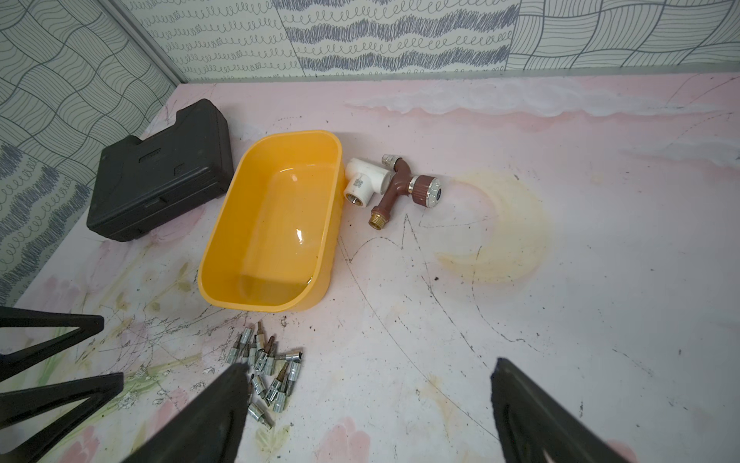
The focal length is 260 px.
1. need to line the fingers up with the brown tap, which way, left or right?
Right
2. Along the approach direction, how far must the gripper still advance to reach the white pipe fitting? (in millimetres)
292 millimeters
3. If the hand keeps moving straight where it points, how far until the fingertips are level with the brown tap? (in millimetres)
259 millimeters
